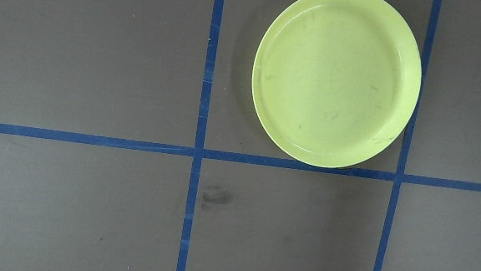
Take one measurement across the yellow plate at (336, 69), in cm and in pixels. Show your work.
Real span ~ 18.3 cm
Edges: (252, 77), (420, 77)
Span in the image = 420 - 252 = 168 px
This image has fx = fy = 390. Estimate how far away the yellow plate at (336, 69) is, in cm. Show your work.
Distance from the camera = focal length * real span / span in the image = 390 * 18.3 / 168 = 42.5 cm
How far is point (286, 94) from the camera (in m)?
0.415
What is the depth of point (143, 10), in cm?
38.7
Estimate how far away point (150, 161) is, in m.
0.416
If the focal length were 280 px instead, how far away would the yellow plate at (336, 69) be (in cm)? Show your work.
Distance from the camera = focal length * real span / span in the image = 280 * 18.3 / 168 = 30.5 cm
